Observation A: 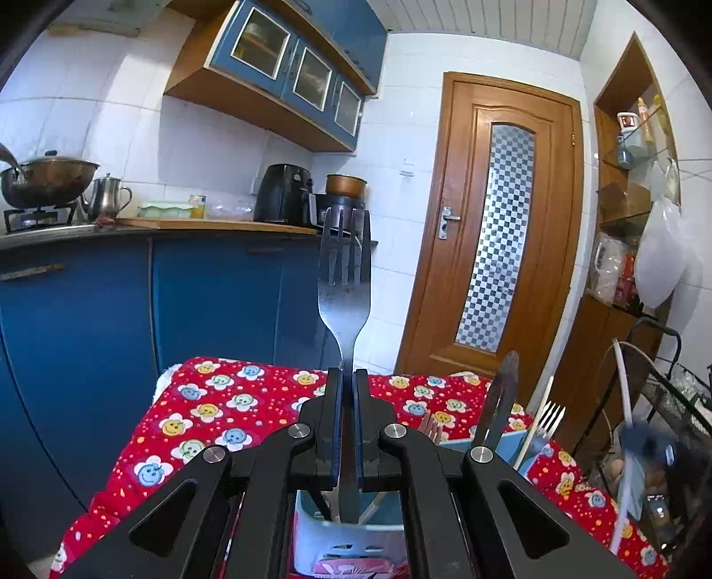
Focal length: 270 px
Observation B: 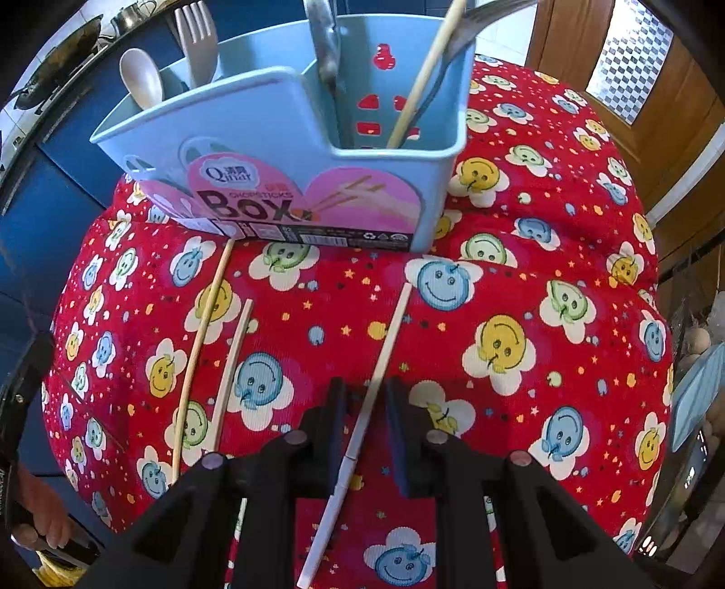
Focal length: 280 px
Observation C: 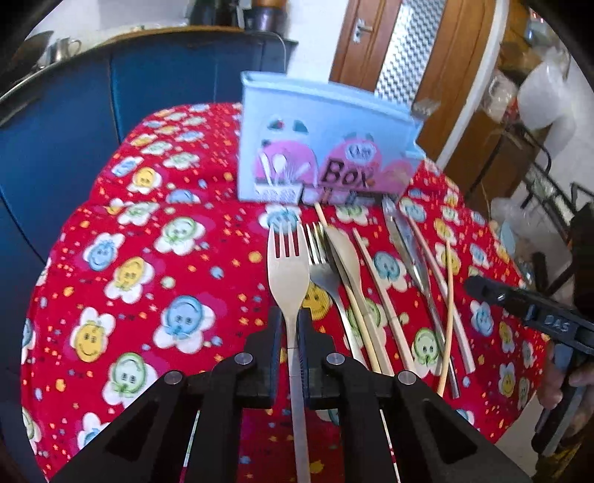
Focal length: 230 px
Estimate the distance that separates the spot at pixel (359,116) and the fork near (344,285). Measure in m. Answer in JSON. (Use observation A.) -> {"value_m": 1.71}
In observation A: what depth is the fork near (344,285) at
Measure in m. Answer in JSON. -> {"value_m": 0.12}
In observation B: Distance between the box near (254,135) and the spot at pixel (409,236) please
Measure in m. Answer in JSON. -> {"value_m": 0.09}
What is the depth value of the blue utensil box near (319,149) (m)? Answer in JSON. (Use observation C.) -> {"value_m": 0.17}
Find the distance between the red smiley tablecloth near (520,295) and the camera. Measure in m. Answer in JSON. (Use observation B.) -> {"value_m": 0.13}
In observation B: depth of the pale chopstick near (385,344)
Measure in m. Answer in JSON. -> {"value_m": 0.13}
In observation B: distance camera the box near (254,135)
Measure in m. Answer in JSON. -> {"value_m": 0.08}
